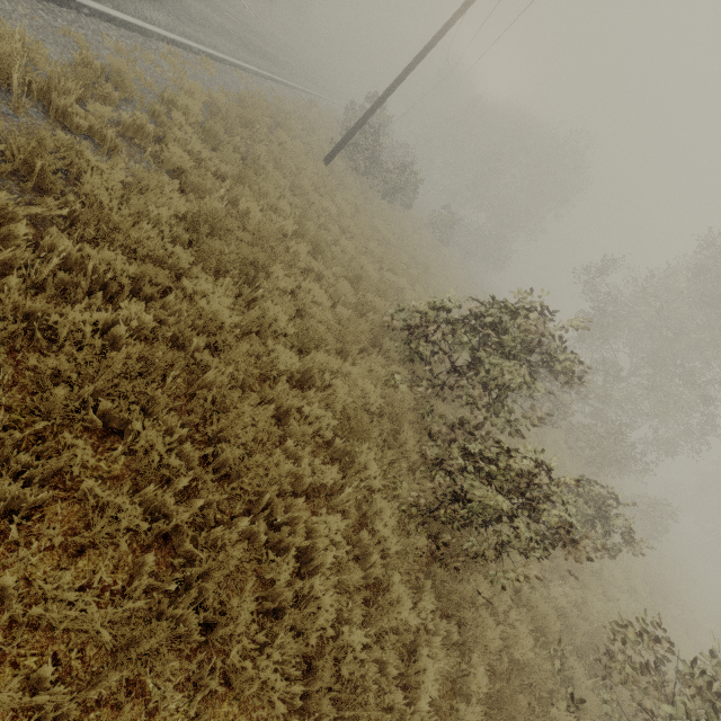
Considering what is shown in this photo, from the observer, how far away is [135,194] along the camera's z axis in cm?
518

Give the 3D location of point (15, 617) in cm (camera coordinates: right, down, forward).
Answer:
(-214, 160, 223)

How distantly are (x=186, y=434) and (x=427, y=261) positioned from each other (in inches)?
712

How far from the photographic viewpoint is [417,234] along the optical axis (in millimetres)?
24078

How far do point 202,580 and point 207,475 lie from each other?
0.92 m

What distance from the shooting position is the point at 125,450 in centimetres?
312

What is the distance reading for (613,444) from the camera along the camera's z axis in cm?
1764

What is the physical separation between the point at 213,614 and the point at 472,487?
3670 mm

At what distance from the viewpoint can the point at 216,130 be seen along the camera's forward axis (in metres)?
7.91

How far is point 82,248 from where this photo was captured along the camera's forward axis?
4.02m

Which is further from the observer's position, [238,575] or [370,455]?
[370,455]

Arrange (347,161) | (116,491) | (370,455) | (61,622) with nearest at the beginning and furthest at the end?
(61,622)
(116,491)
(370,455)
(347,161)

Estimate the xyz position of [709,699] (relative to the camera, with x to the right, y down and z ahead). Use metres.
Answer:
(4.51, 4.38, 4.66)

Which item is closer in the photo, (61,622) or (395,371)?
(61,622)

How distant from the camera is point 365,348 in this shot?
26.5ft

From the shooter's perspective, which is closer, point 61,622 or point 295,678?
point 61,622

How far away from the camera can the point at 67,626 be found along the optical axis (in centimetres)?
230

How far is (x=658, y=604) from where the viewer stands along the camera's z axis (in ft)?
41.1

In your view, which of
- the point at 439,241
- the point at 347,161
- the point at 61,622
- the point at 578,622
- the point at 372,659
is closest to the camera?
the point at 61,622

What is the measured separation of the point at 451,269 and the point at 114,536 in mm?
24366
